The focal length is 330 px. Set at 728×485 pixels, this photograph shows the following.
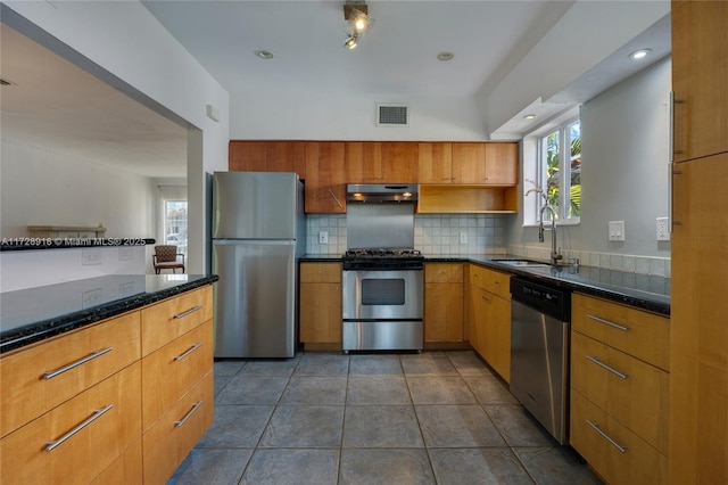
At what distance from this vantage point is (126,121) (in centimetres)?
402

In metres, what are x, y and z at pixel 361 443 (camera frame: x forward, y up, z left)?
(1.76, -1.08, 0.02)

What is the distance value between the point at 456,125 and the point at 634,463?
9.93 feet

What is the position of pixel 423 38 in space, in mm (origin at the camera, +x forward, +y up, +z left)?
(2402, 1494, -437)

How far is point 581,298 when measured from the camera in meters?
1.51

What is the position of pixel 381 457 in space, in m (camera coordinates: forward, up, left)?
(1.66, -1.08, -0.09)

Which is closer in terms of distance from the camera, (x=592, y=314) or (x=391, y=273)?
(x=592, y=314)

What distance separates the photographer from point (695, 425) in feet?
3.15

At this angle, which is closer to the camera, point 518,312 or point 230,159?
point 518,312

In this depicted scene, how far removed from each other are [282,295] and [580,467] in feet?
7.55

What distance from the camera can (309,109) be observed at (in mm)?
3410

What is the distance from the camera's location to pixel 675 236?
105 centimetres

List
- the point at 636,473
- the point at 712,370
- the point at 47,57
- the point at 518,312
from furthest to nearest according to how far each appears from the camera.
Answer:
the point at 47,57 → the point at 518,312 → the point at 636,473 → the point at 712,370

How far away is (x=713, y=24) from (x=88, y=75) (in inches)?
156

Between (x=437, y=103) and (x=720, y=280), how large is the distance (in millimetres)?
2990

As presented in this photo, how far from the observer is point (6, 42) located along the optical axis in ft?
7.60

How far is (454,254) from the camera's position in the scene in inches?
143

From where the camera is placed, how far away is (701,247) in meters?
0.96

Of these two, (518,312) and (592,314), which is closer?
(592,314)

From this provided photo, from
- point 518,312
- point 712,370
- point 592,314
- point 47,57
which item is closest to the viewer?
point 712,370

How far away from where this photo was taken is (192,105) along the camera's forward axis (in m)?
2.65

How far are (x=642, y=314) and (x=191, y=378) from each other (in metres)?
1.87

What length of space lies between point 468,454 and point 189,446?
4.42 feet
